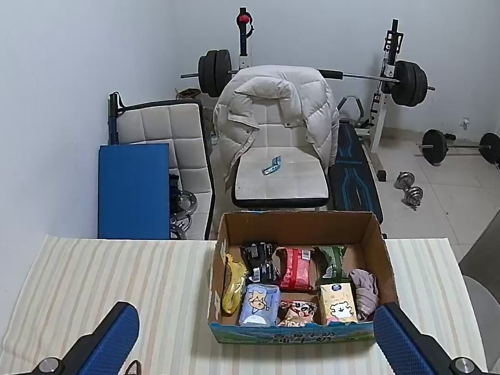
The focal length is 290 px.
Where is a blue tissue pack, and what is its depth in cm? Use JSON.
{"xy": [259, 303], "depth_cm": 53.5}
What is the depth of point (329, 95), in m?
1.259
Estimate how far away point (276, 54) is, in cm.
181.5
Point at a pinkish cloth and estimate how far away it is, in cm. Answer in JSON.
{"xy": [366, 291], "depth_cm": 52.7}
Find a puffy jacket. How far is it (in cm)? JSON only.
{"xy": [318, 106], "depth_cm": 126.2}
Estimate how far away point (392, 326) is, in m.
0.093
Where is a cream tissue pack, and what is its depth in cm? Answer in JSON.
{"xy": [338, 303], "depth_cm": 51.1}
